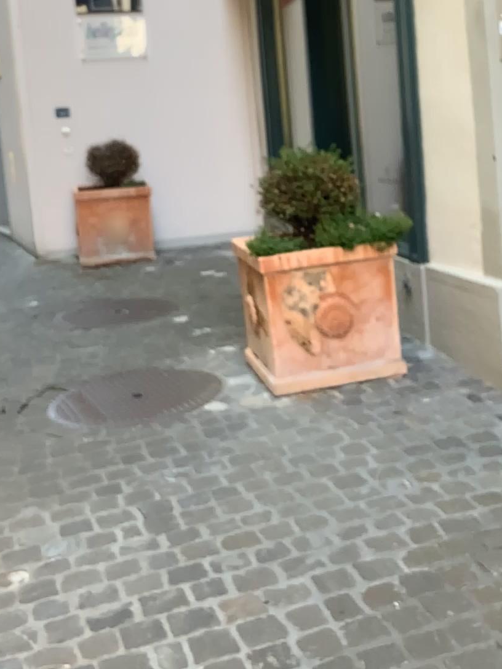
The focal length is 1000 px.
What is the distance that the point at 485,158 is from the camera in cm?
355

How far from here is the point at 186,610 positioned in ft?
8.10

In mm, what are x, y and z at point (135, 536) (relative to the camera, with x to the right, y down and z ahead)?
(-324, 565, 2880)

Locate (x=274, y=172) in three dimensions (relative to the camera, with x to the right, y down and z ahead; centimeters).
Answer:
(9, -66, 401)

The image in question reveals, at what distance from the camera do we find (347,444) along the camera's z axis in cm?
338

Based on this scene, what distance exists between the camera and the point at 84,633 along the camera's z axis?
7.94 feet

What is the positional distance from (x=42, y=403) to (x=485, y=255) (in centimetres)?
187

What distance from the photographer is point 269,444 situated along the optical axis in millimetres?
3463

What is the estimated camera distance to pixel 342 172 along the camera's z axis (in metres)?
3.93

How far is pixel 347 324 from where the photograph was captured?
12.9ft

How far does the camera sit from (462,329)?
404 centimetres

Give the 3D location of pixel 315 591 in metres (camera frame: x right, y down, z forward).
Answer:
(0.16, 0.62, 2.49)

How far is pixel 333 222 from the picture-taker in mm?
3900
